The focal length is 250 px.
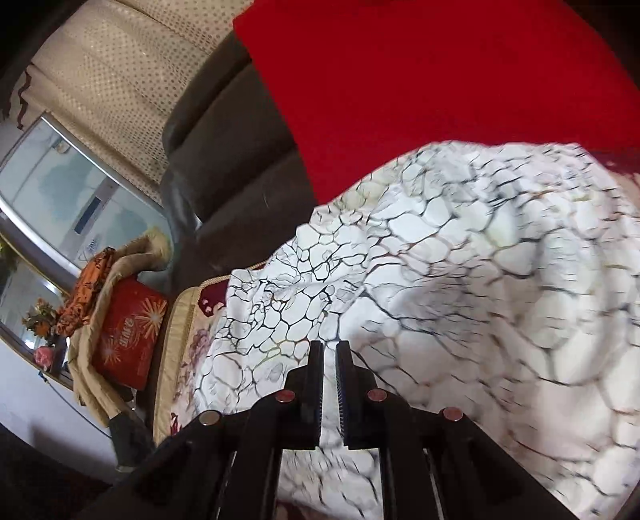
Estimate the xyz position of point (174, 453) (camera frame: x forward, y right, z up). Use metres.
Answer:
(0.050, -0.045, -0.052)

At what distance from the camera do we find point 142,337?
0.52 metres

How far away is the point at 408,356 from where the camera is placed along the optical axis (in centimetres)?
13.7

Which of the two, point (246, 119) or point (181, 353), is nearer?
point (246, 119)

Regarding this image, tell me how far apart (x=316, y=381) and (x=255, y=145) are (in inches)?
17.99

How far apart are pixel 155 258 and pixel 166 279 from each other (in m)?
0.09

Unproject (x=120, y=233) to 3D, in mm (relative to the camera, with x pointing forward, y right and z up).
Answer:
(692, -786, 177)

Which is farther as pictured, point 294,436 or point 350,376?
point 350,376

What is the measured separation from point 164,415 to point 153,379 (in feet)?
0.35

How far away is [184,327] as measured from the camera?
562mm

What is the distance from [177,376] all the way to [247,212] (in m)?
0.42

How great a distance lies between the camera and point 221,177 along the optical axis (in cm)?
50.2

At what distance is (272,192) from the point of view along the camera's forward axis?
43.0 centimetres

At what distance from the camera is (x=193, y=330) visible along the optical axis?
1.722ft

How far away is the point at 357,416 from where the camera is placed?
7.5 centimetres

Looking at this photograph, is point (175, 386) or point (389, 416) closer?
point (389, 416)

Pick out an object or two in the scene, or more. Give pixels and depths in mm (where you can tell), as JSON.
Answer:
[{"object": "cloth", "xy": [460, 280]}, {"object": "red box", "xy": [128, 336], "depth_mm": 481}]

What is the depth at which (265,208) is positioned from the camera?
0.45m
